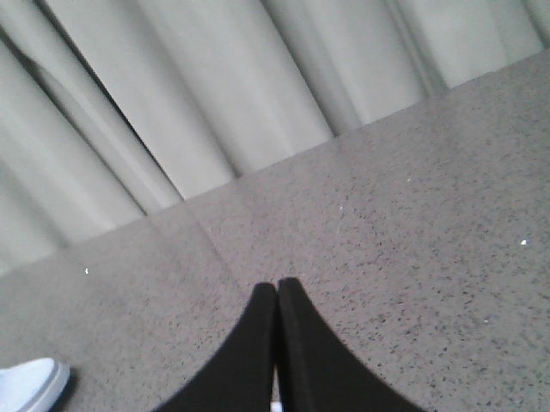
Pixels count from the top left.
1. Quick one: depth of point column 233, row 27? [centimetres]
around 55.0 cm
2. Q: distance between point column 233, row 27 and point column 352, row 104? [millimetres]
around 191 mm
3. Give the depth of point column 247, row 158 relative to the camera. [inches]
around 25.2 in
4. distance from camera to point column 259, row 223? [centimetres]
around 49.2 cm
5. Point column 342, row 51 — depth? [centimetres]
around 55.5 cm
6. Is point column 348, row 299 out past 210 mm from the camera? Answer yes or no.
yes
